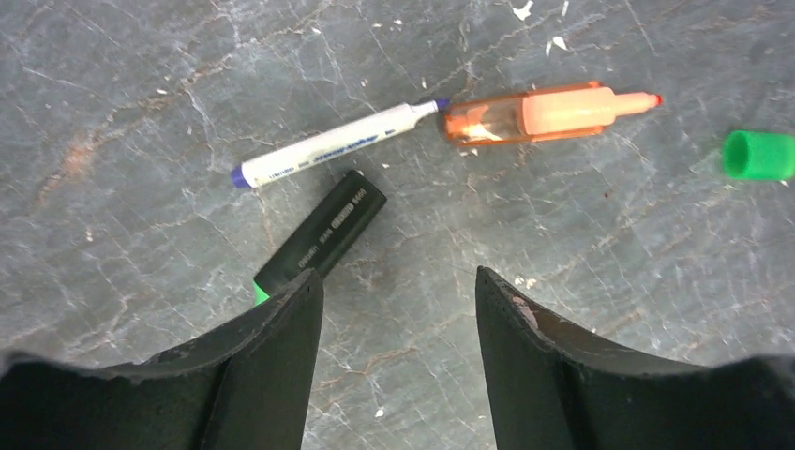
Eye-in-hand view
(1) For a person facing the camera, which one is on their left, the purple cap at [238, 180] or the chunky green pen cap at [757, 152]?
Options: the chunky green pen cap | the purple cap
Solution: the chunky green pen cap
(2) If this picture were projected onto a translucent screen, which side would the purple cap at [238, 180] be on for someone watching from behind it: right or left?
Options: left | right
Solution: right
(3) To make the centring error on the chunky green pen cap at [757, 152] worse, should the camera be rotated right or left?
Options: right | left
Solution: left
